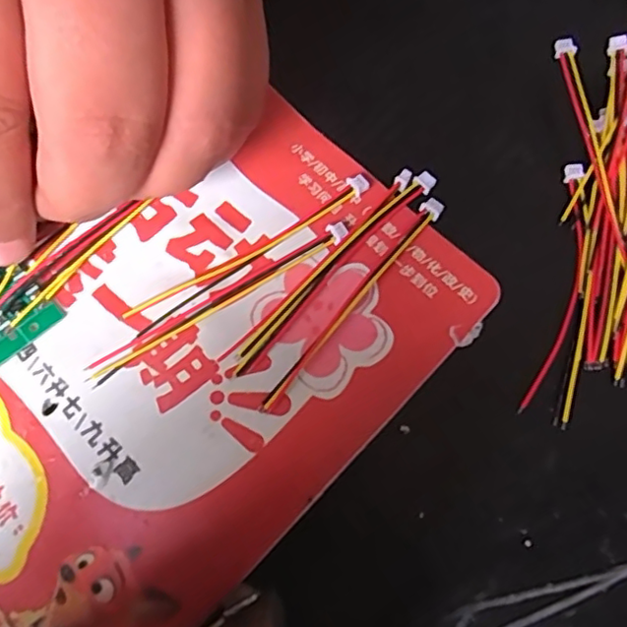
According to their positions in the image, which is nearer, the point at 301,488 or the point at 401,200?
the point at 301,488

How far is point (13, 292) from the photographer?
0.149 metres

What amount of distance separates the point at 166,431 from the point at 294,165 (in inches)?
3.13

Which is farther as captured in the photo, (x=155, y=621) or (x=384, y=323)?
(x=384, y=323)

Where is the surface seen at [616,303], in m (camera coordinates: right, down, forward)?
(0.077, -0.003, 0.151)

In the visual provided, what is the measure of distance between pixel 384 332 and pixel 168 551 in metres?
0.070

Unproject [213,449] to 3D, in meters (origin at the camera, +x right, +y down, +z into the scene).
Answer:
(-0.022, 0.030, 0.135)

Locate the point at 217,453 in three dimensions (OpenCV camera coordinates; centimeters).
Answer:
(-2.2, 3.1, 13.5)

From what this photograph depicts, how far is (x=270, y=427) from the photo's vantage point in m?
0.136

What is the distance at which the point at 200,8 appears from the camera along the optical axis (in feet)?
0.364

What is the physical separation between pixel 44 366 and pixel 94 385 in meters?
0.014

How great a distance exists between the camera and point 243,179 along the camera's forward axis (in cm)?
16.4

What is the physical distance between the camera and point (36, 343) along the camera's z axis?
5.78 inches

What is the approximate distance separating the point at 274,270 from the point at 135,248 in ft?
0.121

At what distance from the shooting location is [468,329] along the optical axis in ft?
0.492

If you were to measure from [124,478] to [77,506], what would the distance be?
12 millimetres

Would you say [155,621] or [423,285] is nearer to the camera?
[155,621]

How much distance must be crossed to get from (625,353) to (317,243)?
0.083m

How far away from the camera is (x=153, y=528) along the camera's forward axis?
13.2cm

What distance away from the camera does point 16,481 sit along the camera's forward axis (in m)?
0.135

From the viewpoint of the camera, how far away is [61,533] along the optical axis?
133mm
